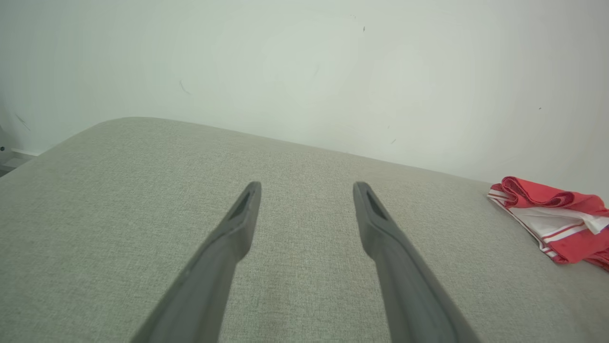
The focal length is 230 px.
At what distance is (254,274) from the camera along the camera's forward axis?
20.5cm

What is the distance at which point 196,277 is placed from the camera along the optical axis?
64 mm

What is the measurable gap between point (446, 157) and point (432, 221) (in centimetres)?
44.2

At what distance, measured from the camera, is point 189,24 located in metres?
0.493

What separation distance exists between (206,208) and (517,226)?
1.596 ft

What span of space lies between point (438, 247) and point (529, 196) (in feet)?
0.795

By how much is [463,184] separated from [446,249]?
0.854 feet

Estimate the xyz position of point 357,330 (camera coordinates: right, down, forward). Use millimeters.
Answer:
(44, 138, 188)

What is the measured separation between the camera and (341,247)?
0.814 ft

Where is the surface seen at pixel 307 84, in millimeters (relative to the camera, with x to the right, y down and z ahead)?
(8, -195, 562)

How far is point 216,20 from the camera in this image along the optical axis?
49.1cm

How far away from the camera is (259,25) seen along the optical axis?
0.498 meters

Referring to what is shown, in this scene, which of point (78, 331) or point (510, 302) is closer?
point (78, 331)

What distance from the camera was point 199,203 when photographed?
10.21 inches

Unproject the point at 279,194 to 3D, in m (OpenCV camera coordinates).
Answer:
(-0.031, 0.039, 0.298)

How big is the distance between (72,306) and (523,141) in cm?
97.5

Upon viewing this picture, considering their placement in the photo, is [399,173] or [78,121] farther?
[78,121]

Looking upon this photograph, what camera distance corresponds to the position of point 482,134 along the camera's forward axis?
0.642 metres

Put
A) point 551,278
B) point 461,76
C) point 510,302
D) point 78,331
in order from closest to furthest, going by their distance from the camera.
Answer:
point 78,331
point 510,302
point 551,278
point 461,76

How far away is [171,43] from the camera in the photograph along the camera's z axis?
20.09 inches

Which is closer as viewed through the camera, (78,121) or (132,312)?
(132,312)

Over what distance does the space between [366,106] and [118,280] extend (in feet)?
1.875

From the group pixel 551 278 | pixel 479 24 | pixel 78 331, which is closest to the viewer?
pixel 78 331
